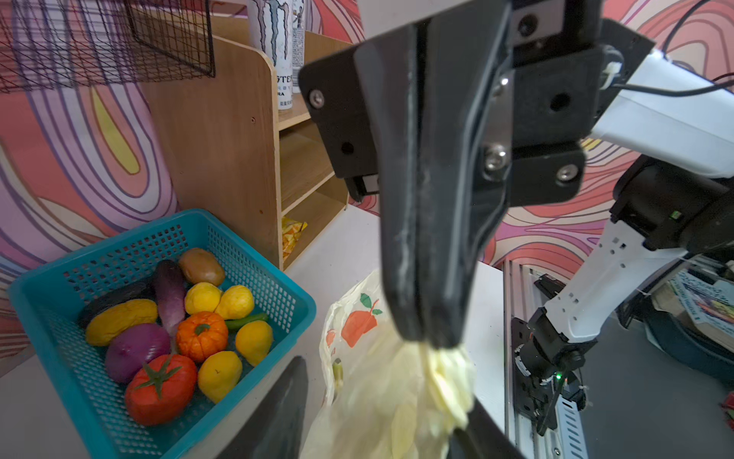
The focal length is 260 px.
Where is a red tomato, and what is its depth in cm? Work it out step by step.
Location: (159, 393)
Endpoints: (138, 372), (185, 406)
Apparent span = sqrt((185 - 138)**2 + (406 - 372)**2) = 58 px
Physical span ~ 7.5 cm
Distance from the camera = focal length * physical span / apparent span = 260 * 7.5 / 58 = 33.6 cm
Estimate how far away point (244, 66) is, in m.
0.332
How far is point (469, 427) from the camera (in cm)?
6.1
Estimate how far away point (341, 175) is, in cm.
12.4
